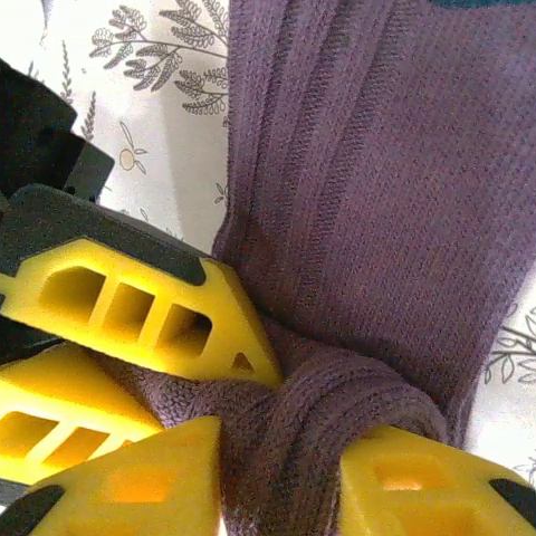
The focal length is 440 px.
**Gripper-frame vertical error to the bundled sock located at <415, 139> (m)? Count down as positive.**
-0.056

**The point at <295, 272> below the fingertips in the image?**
no

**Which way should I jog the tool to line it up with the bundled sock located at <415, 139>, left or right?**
right

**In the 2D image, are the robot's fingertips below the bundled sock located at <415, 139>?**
yes

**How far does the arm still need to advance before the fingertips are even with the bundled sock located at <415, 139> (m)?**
0.034

